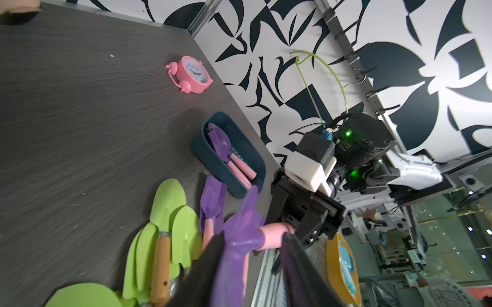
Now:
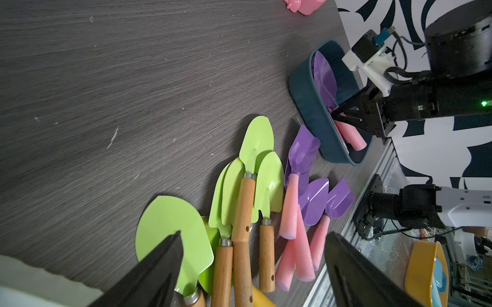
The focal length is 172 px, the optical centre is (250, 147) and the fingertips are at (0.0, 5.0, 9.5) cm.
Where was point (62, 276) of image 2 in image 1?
out of view
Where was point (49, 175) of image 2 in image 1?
out of view
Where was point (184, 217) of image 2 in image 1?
[95, 299]
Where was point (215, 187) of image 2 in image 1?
[127, 257]
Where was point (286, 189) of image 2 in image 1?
[203, 235]
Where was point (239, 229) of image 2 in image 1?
[157, 287]
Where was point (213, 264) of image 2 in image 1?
out of view
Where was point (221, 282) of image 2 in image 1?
out of view
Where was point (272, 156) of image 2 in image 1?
[185, 210]
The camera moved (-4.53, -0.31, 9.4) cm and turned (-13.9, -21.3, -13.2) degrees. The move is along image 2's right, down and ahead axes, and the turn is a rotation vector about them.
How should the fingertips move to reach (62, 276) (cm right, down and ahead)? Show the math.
Same point in image 1: out of view, so can't triangulate
Depth by eye ≈ 15.1 cm
Right of the camera ≈ -16.5 cm
Down from the camera ≈ 10.6 cm
Offset = (right, down, depth) - fingertips = (-16.5, 10.6, 15.1) - (0.0, 5.0, 9.5) = (-16.5, 5.6, 5.6) cm
Between the fingers? no
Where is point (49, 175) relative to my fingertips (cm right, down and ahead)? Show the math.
Same point in image 1: out of view, so can't triangulate
Depth by eye ≈ 15.3 cm
Right of the camera = (x - centre x) * depth / focal length = (49 - 250) * 15.3 / 172 = -17.9 cm
Down from the camera = (y - centre y) * depth / focal length = (175 - 147) * 15.3 / 172 = 2.5 cm
Offset = (right, down, depth) - fingertips = (-17.9, 2.5, 15.3) - (0.0, 5.0, 9.5) = (-17.9, -2.5, 5.8) cm
Between the fingers? no
